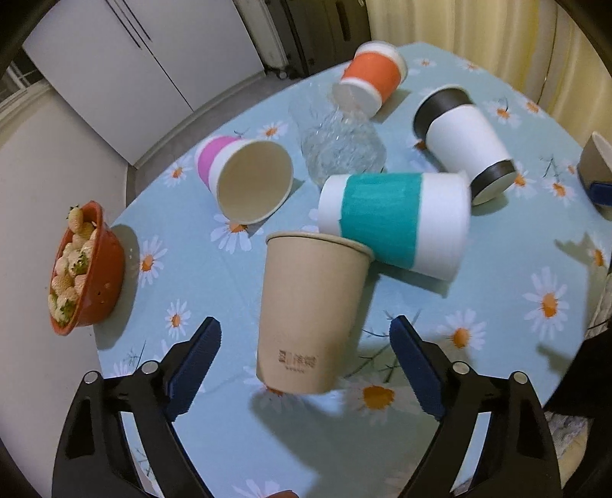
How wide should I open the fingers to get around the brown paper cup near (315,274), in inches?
2.1 inches
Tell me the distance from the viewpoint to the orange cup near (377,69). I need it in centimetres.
19.0 centimetres
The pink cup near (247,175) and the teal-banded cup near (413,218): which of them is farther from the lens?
the pink cup
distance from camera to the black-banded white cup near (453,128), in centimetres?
14.2 centimetres
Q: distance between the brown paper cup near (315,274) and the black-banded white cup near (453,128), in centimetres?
16.0 centimetres
